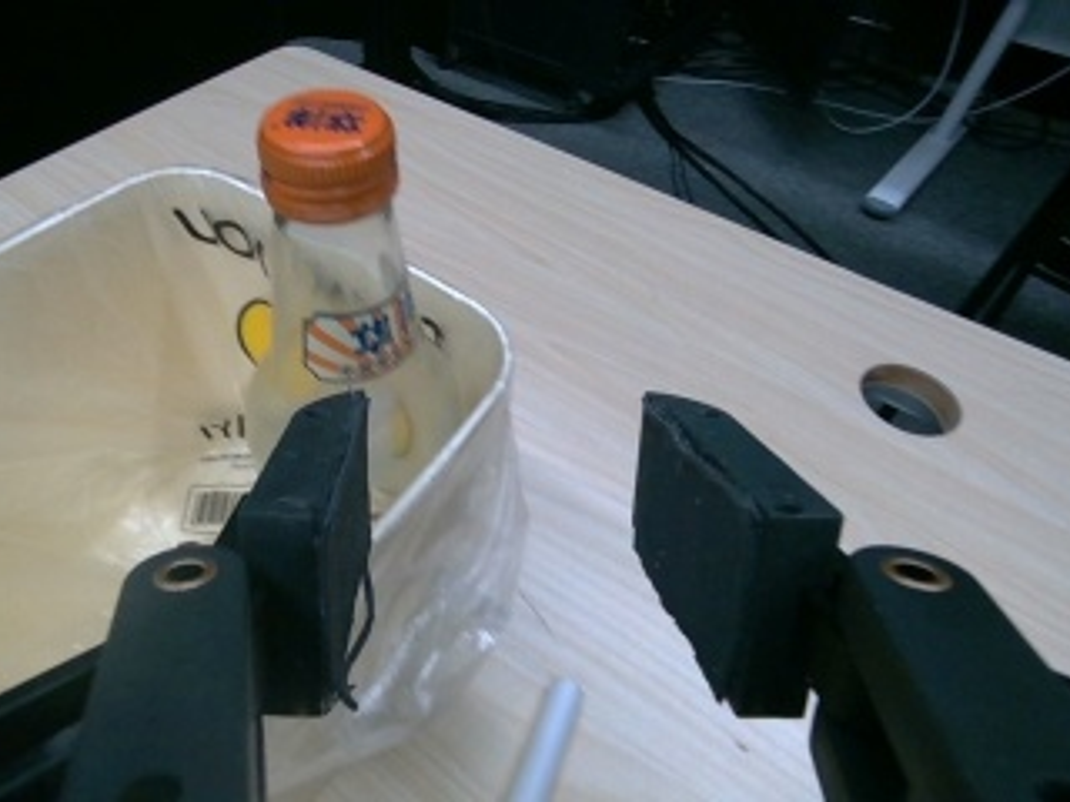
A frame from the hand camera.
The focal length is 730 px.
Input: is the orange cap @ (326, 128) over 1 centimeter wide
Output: Yes.
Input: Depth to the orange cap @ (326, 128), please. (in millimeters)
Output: 139 millimeters.
